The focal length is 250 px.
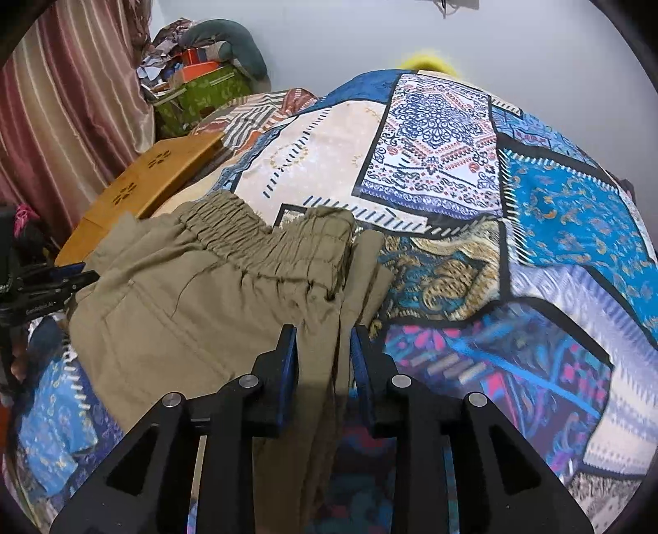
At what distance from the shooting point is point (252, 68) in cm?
105.7

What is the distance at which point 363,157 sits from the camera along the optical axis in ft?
1.025

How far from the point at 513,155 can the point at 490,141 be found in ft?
0.151

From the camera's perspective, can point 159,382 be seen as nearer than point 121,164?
Yes

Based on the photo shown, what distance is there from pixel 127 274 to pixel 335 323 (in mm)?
189

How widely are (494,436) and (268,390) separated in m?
0.070

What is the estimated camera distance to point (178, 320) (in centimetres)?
16.1

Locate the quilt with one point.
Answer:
(554,214)

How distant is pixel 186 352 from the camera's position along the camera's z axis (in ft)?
0.492

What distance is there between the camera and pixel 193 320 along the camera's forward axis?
161 mm

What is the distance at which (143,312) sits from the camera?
0.169m

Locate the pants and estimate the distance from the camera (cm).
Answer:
(214,296), 17.1 cm

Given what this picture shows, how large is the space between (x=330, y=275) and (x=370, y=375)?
0.296 ft

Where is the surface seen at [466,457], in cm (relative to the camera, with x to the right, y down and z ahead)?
(4.0, 5.1, 4.6)

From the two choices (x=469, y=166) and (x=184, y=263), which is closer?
(x=184, y=263)

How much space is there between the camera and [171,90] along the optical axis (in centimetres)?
92.7

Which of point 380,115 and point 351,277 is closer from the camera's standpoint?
point 351,277

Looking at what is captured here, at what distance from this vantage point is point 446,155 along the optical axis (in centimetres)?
28.9

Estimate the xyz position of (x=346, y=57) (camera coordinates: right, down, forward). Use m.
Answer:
(0.130, -1.086, 0.941)
